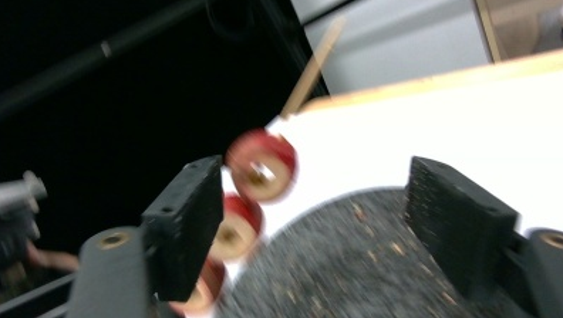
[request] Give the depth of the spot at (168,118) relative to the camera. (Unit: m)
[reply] 1.457 m
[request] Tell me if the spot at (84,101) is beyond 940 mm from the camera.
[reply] Yes
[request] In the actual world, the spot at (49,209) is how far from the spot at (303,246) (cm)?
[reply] 125.8 cm
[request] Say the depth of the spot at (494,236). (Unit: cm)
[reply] 6.7 cm
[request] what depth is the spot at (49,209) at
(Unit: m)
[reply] 1.159 m
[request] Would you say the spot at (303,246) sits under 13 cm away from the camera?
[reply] No
